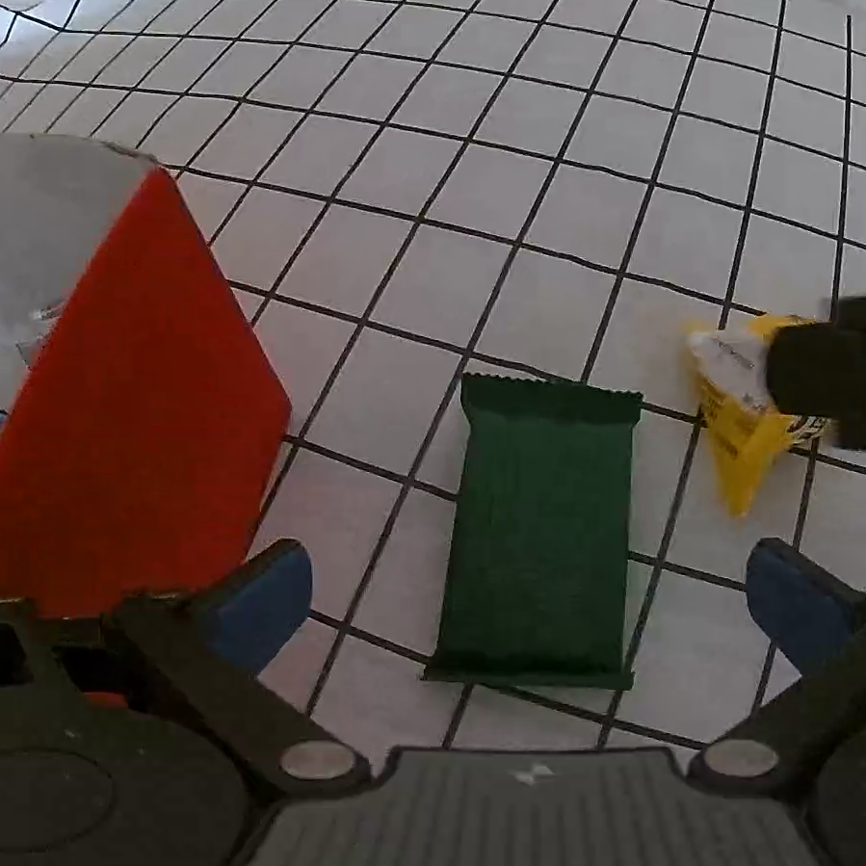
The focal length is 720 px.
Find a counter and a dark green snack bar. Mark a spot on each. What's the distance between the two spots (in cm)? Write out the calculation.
Counter: at (636, 139), depth ~ 27.7 cm
Dark green snack bar: at (539, 534), depth ~ 18.9 cm
Offset across the image ~ 14.3 cm
Depth offset = 27.7 - 18.9 = 8.8 cm
Total distance = sqrt(offset across the image**2 + depth offset**2) = sqrt(14.3**2 + 8.8**2) = 16.8 cm
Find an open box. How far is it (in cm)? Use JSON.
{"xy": [125, 428], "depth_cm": 12.7}
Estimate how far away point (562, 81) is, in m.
0.30
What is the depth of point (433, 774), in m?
0.06
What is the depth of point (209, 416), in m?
0.16
